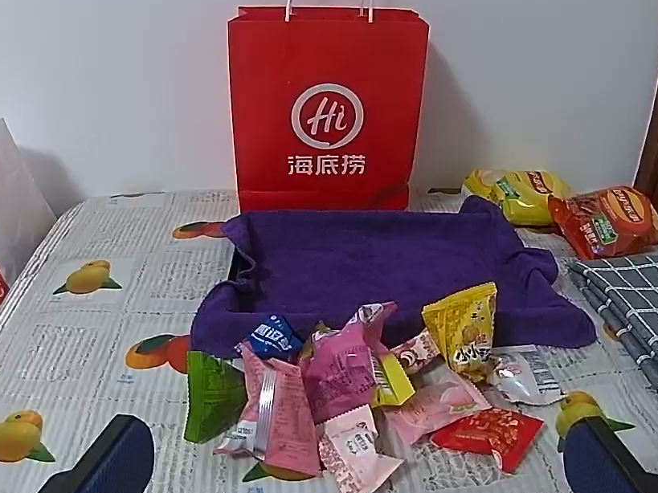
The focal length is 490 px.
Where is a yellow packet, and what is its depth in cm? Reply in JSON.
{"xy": [459, 321], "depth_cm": 39.4}
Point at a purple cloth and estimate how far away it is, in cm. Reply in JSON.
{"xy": [308, 266], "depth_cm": 55.5}
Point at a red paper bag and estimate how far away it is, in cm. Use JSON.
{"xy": [325, 85], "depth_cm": 52.7}
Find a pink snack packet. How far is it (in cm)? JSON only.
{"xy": [348, 441], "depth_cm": 34.3}
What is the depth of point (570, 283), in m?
0.561
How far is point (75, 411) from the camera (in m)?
0.359
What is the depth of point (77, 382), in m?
0.386
